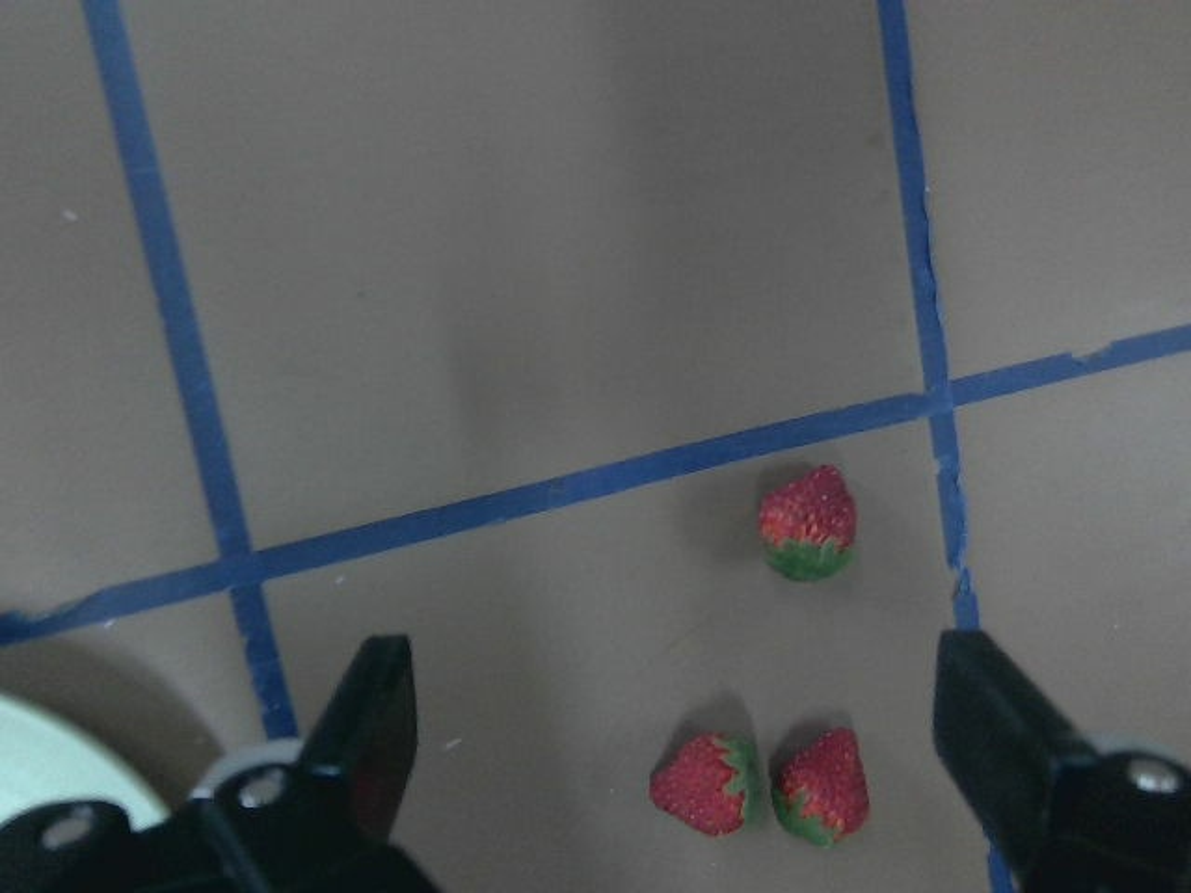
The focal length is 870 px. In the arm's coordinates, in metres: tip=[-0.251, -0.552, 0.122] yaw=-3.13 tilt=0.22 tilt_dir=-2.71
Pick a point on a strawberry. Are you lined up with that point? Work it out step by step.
Strawberry: at (709, 789)
Going straight down, the gripper lands at: (575, 518)
Gap right in the picture ≈ 0.038 m
Gap up in the picture ≈ -0.085 m
Picture right, in the arm's axes = (cos(yaw), sin(yaw)) = (cos(-3.13), sin(-3.13)) = (-1.000, -0.012)
Picture up, in the arm's axes = (-sin(yaw), cos(yaw)) = (0.012, -1.000)
Move = gap right × picture right + gap up × picture up = 0.038 × (-1.000, -0.012) + (-0.085) × (0.012, -1.000) = (-0.039, 0.085) m
New position = tip + move = (-0.251, -0.552) + (-0.039, 0.085) = (-0.290, -0.467) m
Distance to move = √((-0.039)² + 0.085²) = 0.094 m
Lined up (within 0.02 m)? 0.094 ≥ 0.02, so no
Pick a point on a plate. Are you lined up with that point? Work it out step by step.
Plate: at (51, 761)
Going straight down, the gripper lands at: (575, 518)
Gap right in the picture ≈ -0.156 m
Gap up in the picture ≈ -0.059 m
Picture right, in the arm's axes = (cos(yaw), sin(yaw)) = (cos(-3.13), sin(-3.13)) = (-1.000, -0.012)
Picture up, in the arm's axes = (-sin(yaw), cos(yaw)) = (0.012, -1.000)
Move = gap right × picture right + gap up × picture up = -0.156 × (-1.000, -0.012) + (-0.059) × (0.012, -1.000) = (0.155, 0.061) m
New position = tip + move = (-0.251, -0.552) + (0.155, 0.061) = (-0.096, -0.491) m
Distance to move = √(0.155² + 0.061²) = 0.167 m
Lined up (within 0.02 m)? 0.167 ≥ 0.02, so no
